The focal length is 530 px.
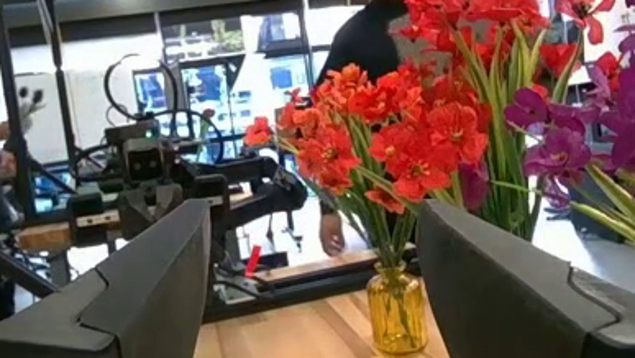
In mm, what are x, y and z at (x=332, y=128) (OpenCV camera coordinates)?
(13, -47, 500)

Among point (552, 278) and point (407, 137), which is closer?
point (552, 278)

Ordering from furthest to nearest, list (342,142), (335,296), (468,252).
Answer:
1. (335,296)
2. (342,142)
3. (468,252)

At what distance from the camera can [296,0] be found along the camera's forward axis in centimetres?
492.4

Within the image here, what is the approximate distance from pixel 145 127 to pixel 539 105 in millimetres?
548

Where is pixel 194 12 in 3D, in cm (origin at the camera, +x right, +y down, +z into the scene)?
(-113.2, -152.8, 472.2)

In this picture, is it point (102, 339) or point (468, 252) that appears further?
point (468, 252)

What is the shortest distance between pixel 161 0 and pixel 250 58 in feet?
3.137

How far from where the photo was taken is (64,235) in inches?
65.36

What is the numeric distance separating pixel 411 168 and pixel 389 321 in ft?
1.044

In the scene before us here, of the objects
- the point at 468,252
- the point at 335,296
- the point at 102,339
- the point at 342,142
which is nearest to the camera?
the point at 102,339

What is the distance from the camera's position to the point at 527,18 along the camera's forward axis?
322 mm

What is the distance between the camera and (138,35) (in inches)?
182.38

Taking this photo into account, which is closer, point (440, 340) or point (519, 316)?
point (519, 316)

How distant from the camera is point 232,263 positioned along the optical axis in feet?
2.747

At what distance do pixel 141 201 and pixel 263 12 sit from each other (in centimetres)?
455.6

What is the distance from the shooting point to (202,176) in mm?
659

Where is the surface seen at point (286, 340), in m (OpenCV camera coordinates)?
(-0.041, 0.201, 0.685)

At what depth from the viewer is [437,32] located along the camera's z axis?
34.0 cm

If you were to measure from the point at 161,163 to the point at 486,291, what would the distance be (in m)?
0.605

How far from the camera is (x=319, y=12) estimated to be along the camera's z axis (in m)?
4.975

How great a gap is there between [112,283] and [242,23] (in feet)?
16.452

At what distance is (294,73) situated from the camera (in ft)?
16.252
